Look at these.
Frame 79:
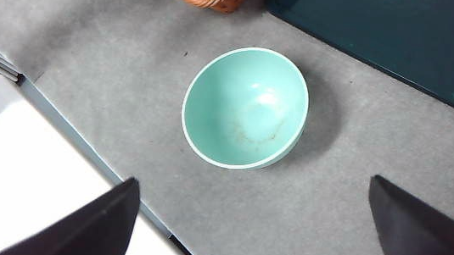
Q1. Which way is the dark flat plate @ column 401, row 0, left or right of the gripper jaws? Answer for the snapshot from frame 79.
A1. right

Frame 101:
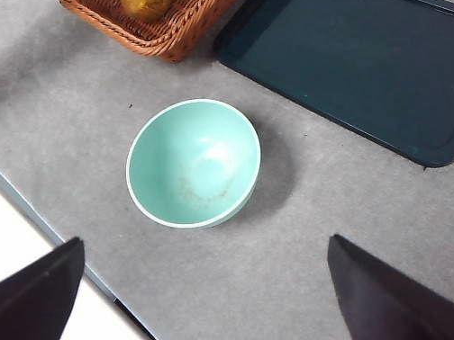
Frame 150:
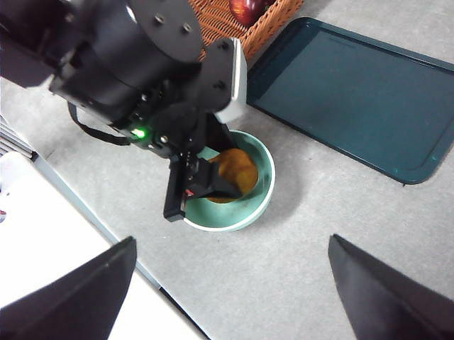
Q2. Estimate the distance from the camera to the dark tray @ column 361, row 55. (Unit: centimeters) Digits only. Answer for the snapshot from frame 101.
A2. 39.8

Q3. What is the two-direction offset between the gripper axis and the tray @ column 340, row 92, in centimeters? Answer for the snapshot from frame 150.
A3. right by 13.7, up by 1.5

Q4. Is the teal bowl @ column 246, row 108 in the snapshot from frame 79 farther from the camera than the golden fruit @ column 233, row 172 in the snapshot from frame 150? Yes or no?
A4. yes

